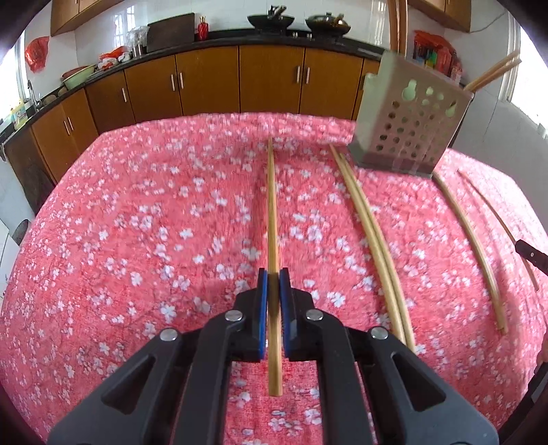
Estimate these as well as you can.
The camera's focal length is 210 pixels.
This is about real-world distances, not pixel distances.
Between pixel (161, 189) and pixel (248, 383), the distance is 192 millimeters.
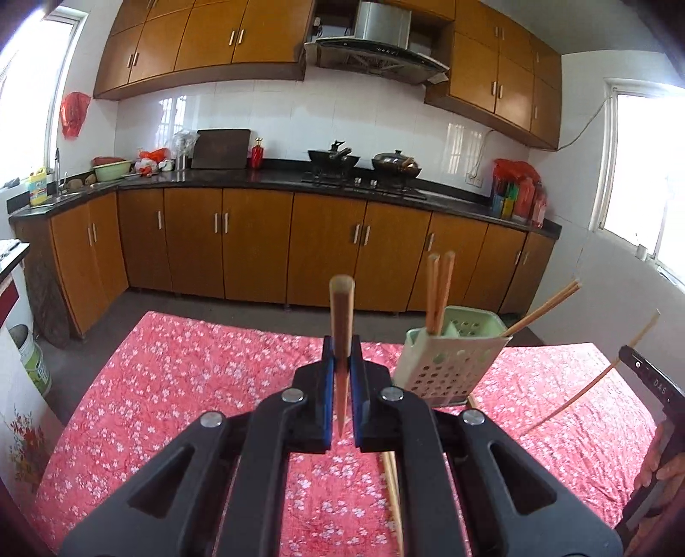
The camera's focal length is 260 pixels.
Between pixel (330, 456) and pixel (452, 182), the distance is 2125 millimeters.
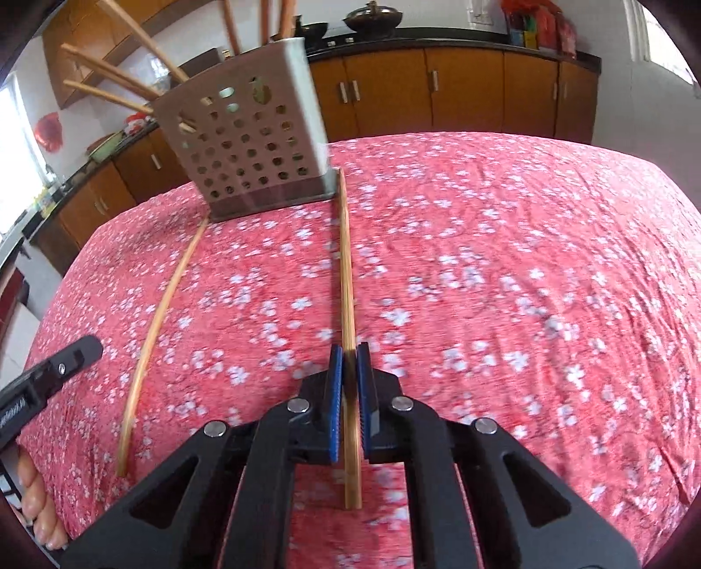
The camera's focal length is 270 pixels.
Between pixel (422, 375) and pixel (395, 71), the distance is 1348 millimeters.
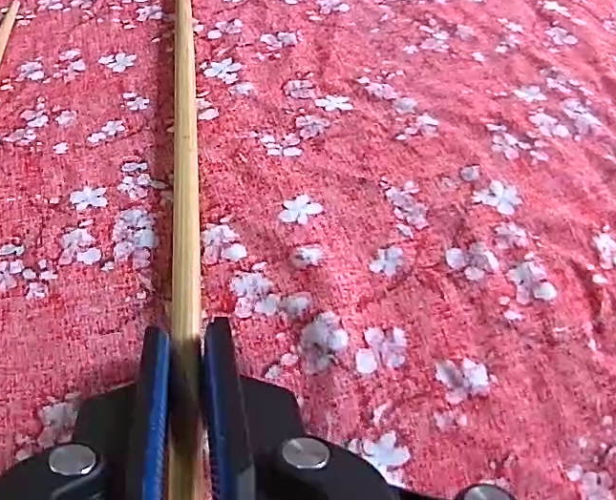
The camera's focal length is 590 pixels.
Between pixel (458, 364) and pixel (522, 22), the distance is 153 millimeters.
